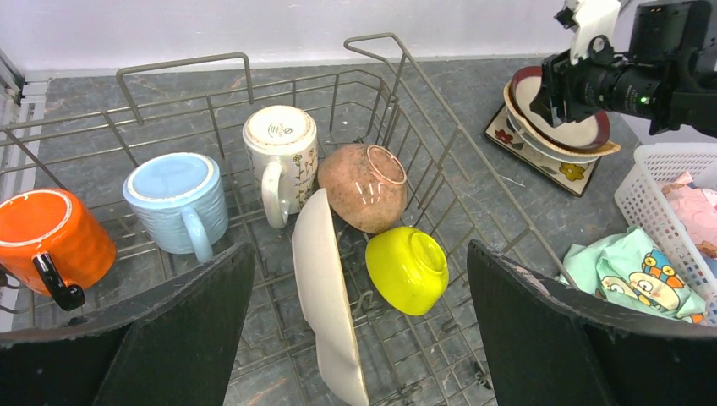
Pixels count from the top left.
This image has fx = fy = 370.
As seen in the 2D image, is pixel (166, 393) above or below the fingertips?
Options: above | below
below
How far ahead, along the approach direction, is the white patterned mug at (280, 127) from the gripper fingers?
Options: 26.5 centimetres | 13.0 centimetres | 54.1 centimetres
26.5 centimetres
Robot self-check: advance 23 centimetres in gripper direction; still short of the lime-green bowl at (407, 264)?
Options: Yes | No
No
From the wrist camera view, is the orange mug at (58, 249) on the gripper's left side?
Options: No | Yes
Yes
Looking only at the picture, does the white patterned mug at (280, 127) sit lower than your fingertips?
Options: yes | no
no
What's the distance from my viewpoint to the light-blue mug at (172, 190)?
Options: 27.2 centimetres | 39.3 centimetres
39.3 centimetres
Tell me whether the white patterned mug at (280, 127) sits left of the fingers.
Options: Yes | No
Yes
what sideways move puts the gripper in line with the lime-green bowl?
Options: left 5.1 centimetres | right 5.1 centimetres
right 5.1 centimetres
